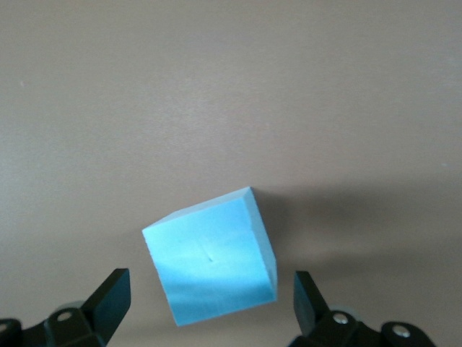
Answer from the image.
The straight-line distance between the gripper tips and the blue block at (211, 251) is 0.022 metres.
